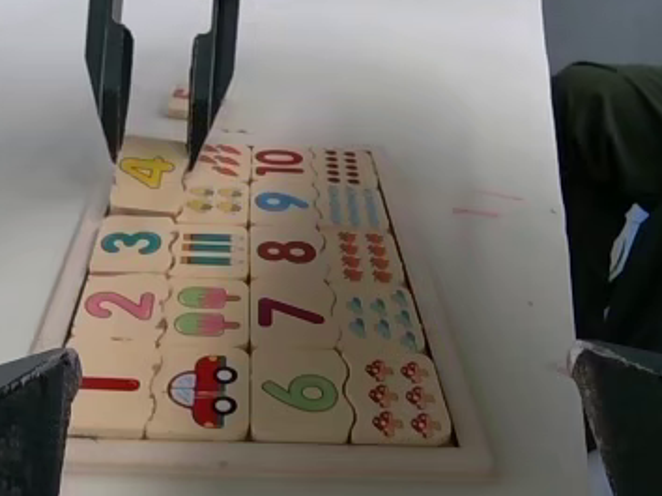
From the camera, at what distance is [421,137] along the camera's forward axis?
15.22 inches

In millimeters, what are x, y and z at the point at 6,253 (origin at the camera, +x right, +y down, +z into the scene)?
(-117, 2, 257)

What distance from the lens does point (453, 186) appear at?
13.46 inches

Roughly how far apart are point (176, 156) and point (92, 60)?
54 millimetres

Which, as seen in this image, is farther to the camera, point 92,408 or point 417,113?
point 417,113

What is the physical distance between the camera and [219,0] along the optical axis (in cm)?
30.5

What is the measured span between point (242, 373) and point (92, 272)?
74 millimetres

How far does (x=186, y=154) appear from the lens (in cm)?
32.8

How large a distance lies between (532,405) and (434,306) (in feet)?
0.165

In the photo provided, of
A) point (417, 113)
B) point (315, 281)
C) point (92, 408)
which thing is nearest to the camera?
point (92, 408)

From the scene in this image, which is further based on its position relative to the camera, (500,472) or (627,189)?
(627,189)

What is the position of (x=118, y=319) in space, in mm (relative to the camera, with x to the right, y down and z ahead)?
(-67, 22, 228)

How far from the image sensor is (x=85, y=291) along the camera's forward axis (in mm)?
239

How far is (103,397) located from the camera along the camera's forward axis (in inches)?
7.78

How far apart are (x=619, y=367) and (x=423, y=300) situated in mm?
165

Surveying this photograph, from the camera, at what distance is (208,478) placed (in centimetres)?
18.2

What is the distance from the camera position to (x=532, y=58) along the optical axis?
20.15 inches

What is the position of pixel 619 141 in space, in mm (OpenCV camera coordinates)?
(368, -136, 987)

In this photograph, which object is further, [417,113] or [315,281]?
[417,113]

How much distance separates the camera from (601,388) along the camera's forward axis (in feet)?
0.325

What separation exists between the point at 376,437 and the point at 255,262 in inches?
3.49

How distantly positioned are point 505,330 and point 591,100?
835mm

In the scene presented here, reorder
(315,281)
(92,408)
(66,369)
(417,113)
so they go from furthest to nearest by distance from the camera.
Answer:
1. (417,113)
2. (315,281)
3. (92,408)
4. (66,369)
